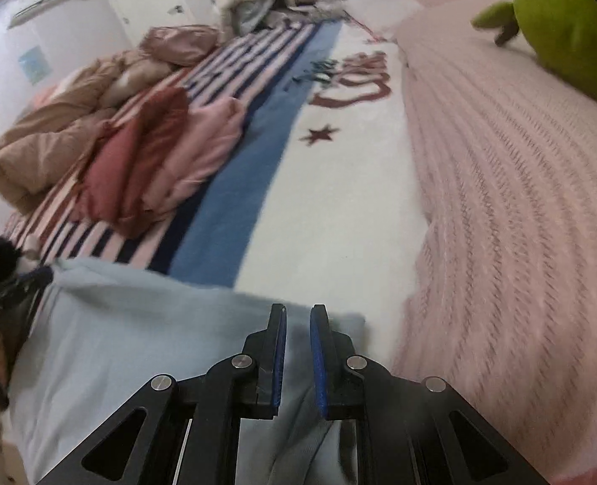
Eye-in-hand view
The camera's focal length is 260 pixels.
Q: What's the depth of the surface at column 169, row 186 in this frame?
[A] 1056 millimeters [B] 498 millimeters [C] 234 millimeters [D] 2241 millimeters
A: C
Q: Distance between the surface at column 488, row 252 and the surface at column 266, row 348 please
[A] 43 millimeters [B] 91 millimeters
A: B
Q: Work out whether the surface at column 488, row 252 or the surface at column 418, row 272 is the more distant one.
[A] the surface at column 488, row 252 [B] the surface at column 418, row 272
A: B
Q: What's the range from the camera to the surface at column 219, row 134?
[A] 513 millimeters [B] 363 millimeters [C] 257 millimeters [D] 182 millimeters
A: C
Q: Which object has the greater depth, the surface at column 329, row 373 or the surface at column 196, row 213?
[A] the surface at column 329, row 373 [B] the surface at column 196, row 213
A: B
